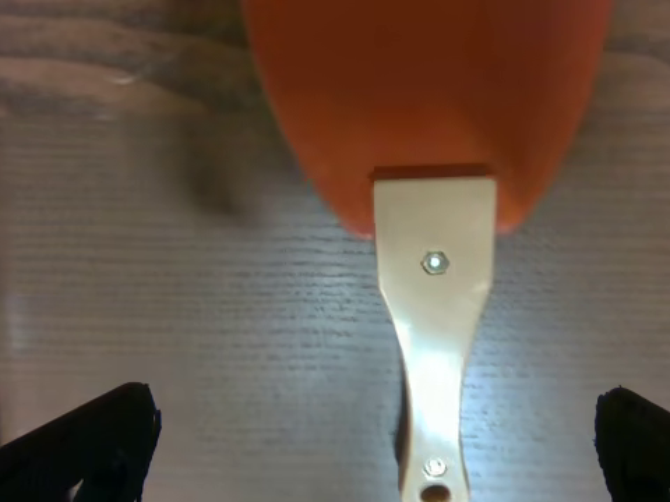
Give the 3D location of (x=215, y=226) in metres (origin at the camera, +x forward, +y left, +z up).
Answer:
(0.149, 0.038, 0.008)

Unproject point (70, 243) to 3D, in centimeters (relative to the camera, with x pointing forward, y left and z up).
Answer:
(15.5, 8.6, 0.2)

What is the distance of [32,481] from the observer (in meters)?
0.067

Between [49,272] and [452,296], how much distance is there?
0.133m

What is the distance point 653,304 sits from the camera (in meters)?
0.143

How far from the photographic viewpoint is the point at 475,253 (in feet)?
0.418

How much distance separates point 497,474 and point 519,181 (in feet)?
0.385

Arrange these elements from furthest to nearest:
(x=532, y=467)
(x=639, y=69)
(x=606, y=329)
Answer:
(x=532, y=467)
(x=606, y=329)
(x=639, y=69)

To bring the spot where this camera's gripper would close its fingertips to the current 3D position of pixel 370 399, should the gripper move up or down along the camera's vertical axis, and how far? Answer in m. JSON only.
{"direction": "down", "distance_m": 0.020}

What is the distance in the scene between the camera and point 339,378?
0.163 m

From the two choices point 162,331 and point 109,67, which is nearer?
point 109,67

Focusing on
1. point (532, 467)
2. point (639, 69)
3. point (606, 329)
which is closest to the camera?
point (639, 69)

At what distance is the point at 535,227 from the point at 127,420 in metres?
0.121

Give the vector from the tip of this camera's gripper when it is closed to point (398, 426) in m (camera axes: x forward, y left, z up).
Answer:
(0.072, -0.016, -0.031)

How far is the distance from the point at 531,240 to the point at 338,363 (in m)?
0.078

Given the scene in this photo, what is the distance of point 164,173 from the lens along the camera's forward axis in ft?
0.475

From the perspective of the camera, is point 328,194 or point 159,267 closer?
point 328,194

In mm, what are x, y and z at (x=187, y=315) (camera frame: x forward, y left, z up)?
(160, 50, -22)

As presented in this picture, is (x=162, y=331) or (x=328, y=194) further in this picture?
(x=162, y=331)

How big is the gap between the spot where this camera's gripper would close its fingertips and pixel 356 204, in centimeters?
6.0

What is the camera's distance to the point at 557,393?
0.157m

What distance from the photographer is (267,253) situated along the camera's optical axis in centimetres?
15.0

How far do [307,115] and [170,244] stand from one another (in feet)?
0.207

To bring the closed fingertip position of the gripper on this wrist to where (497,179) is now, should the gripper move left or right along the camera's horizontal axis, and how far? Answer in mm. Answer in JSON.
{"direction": "right", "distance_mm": 37}

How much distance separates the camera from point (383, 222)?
0.127 m

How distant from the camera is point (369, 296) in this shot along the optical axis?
0.498 feet

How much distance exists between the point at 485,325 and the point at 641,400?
73 millimetres
